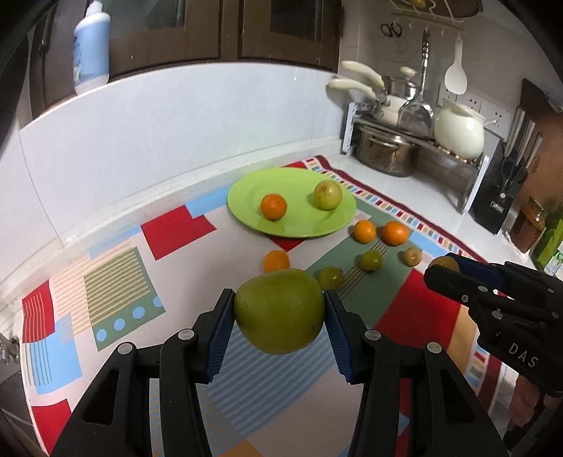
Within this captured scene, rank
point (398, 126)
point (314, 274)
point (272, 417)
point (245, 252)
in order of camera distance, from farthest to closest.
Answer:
point (398, 126) → point (245, 252) → point (314, 274) → point (272, 417)

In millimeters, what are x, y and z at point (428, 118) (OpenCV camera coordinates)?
(365, -293, 374)

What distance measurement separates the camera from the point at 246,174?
0.41m

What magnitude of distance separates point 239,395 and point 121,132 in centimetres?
35.6

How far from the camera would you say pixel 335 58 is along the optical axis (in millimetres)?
473

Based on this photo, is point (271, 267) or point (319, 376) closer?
point (319, 376)

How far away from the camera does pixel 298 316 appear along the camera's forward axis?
9.4 centimetres

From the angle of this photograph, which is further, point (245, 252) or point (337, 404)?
point (245, 252)

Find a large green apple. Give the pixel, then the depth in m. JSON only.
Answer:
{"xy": [280, 309], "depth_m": 0.094}

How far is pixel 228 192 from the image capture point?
1.192 ft

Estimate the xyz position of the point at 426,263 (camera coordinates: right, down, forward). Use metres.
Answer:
(0.230, 0.039, 0.279)

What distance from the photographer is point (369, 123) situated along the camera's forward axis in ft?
1.58

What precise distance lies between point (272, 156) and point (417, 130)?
37.2 cm

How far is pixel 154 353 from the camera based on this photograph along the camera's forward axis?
0.07 metres

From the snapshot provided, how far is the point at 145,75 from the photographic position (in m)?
0.20

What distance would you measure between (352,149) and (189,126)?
486mm

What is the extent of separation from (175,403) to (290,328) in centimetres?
6.1

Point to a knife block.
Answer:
(497, 198)

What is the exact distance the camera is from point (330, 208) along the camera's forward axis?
0.35 m
